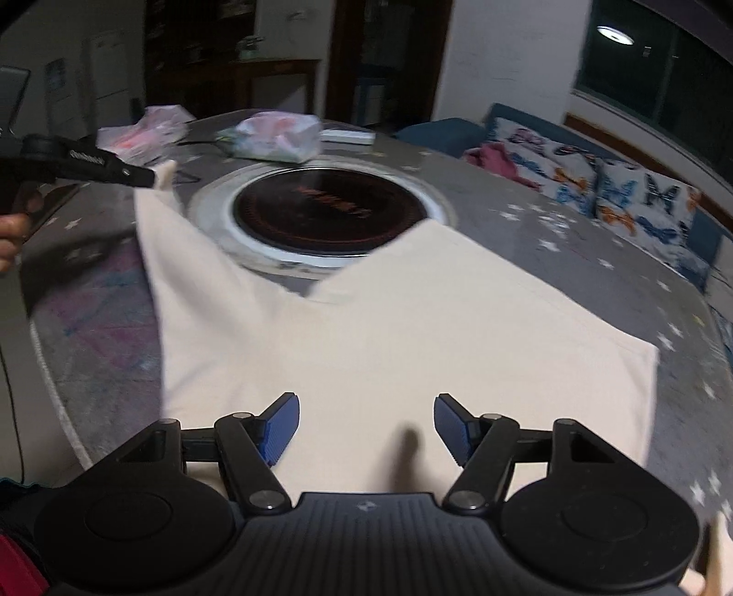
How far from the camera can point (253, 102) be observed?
230.8 cm

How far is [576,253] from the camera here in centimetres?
38.3

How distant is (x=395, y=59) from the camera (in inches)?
117.82

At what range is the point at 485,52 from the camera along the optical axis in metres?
1.432

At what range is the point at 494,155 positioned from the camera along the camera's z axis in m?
1.356

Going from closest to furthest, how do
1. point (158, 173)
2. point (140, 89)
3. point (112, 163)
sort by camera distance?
point (112, 163)
point (158, 173)
point (140, 89)

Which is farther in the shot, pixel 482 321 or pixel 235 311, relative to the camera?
pixel 482 321

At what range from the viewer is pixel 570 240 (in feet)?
1.335

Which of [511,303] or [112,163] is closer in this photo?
[112,163]

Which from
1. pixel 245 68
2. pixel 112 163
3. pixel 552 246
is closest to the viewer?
pixel 112 163

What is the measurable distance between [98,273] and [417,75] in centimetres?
382.0

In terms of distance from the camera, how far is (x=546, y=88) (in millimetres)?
1388

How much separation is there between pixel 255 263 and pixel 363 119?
3.233 m

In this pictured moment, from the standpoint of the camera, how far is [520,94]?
148.4cm

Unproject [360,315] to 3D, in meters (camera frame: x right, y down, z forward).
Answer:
(-0.004, -0.001, 0.241)

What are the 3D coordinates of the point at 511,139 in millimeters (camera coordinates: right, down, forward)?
(746, -910, 1467)

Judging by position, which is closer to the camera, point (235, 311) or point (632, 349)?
point (235, 311)

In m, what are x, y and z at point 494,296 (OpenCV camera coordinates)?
(0.110, -0.017, 0.279)

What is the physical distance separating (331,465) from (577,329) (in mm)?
238

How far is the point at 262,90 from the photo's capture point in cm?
223.1

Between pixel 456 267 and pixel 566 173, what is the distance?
1.568 metres

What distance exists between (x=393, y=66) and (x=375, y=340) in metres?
3.944

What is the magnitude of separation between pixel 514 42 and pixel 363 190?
72.10 inches
